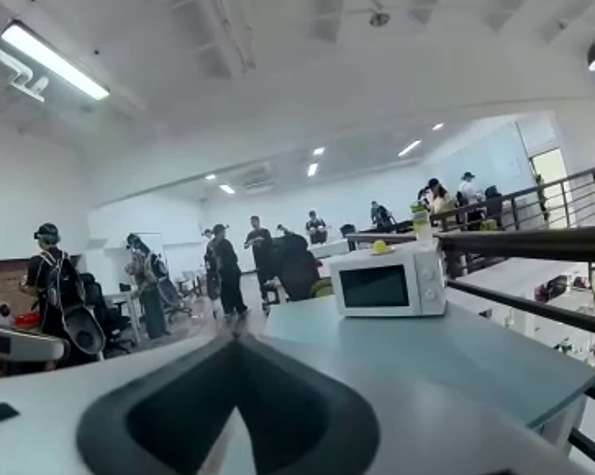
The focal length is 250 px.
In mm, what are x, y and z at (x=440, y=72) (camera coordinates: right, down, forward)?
(2092, -2180, 2911)

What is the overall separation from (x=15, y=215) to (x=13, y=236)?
0.250m

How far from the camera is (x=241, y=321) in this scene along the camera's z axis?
11.686 ft

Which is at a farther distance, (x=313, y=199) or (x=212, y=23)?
(x=313, y=199)

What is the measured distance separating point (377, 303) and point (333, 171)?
543.7 cm

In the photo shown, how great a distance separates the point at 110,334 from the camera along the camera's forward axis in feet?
8.253

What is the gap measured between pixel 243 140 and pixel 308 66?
51.74 inches

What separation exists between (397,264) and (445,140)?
681.0 cm

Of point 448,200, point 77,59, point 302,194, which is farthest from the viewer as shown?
point 302,194

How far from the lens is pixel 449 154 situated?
19.937 feet

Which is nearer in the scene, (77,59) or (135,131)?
(77,59)

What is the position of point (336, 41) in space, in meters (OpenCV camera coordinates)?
(0.623, -2.488, 2.691)

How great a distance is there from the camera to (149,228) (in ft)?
14.361

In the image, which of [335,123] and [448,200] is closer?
[335,123]

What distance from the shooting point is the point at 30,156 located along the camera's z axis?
1.816 meters

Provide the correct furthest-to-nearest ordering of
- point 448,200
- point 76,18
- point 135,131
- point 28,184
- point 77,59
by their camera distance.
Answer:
point 448,200 → point 135,131 → point 28,184 → point 77,59 → point 76,18

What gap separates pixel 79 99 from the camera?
1.876m

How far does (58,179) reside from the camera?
7.449ft

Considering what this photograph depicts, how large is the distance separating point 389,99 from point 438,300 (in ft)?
9.521

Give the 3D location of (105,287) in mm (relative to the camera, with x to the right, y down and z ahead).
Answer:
(-2813, 840, 3023)

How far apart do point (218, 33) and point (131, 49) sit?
0.943 meters

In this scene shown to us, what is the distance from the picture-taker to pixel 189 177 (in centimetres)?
282.7

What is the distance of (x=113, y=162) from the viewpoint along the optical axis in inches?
108.20
